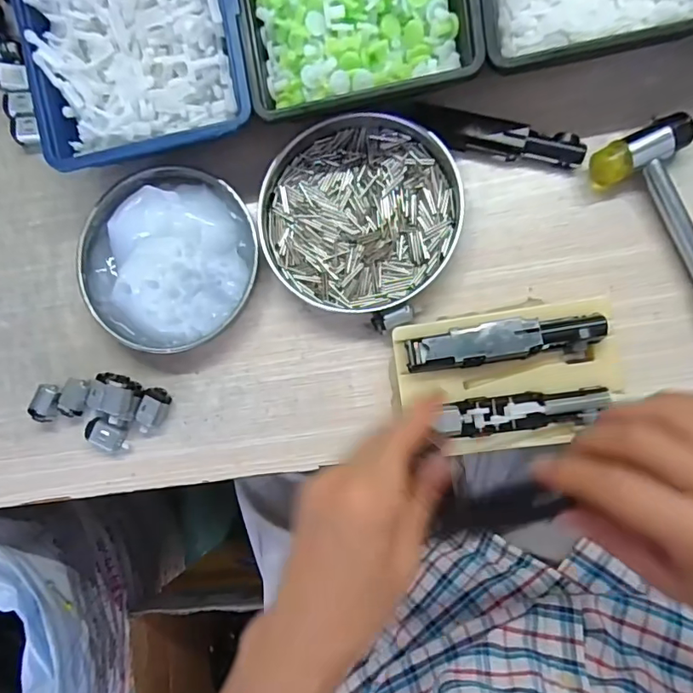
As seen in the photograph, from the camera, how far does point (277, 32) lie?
35.3cm

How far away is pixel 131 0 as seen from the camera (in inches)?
13.95

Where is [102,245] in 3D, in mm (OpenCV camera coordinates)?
(-186, -75, 389)

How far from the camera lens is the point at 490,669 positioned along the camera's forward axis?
337 mm

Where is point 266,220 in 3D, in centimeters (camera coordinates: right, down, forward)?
(-5.8, -8.8, 37.3)

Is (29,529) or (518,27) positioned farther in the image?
(29,529)

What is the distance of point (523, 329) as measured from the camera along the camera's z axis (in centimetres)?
33.1

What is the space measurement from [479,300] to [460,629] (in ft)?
0.823

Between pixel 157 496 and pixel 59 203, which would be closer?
pixel 59 203

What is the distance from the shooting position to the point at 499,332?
13.02 inches

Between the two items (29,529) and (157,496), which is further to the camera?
(157,496)

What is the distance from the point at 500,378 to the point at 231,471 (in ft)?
0.654

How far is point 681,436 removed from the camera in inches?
9.70

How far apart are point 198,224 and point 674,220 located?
31.3 centimetres

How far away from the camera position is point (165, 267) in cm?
35.8

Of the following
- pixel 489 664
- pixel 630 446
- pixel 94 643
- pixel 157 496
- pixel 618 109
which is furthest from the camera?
pixel 157 496

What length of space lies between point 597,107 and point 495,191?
83 mm

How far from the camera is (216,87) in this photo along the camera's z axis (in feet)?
1.212

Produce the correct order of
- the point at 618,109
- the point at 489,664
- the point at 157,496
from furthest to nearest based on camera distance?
1. the point at 157,496
2. the point at 618,109
3. the point at 489,664

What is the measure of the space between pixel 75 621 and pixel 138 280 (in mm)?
308

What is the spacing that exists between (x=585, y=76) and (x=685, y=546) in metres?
0.299

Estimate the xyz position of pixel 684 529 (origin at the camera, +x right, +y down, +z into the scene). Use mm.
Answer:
(147, 81, 227)

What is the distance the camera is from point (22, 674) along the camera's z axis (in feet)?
1.222
